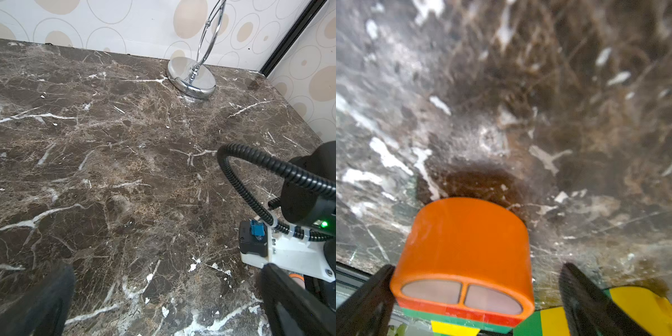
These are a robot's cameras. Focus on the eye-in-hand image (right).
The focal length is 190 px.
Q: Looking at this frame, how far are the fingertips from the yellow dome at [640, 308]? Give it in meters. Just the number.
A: 0.110
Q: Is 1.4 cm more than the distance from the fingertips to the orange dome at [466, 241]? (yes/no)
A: No.
